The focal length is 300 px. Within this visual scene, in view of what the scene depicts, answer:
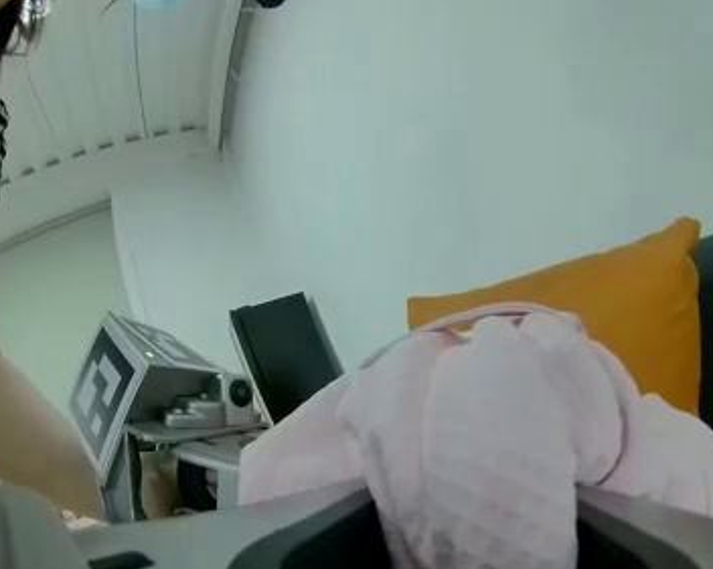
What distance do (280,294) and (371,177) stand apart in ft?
4.52

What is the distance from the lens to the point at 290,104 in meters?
1.41

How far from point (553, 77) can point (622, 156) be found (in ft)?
0.62

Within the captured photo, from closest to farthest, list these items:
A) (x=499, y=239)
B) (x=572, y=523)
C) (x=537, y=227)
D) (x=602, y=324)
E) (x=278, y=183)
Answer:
(x=572, y=523), (x=602, y=324), (x=537, y=227), (x=499, y=239), (x=278, y=183)

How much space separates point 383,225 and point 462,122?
1.413ft

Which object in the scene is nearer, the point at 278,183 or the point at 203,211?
the point at 278,183

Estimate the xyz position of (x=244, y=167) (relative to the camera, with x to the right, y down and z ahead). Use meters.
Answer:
(-0.845, -0.846, 2.307)

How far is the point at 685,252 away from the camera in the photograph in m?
0.17

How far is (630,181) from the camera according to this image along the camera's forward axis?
33.2cm

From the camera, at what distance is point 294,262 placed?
176.8cm

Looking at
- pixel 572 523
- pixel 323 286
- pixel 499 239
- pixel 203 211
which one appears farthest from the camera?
pixel 203 211

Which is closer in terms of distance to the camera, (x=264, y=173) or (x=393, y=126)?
(x=393, y=126)

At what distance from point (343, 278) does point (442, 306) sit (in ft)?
2.71

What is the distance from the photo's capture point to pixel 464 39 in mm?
548

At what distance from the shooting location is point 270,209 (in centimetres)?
194.0

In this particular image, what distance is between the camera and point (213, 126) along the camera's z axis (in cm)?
249.9

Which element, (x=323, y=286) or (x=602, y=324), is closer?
(x=602, y=324)

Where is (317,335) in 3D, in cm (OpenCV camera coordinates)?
(-22.1, 27.3, 174.0)

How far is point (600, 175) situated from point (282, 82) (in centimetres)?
152.2

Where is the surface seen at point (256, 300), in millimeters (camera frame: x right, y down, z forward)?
(-793, 118, 2539)

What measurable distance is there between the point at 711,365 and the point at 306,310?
67.32 inches

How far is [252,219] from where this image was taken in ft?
7.75

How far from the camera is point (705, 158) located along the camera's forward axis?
223 millimetres
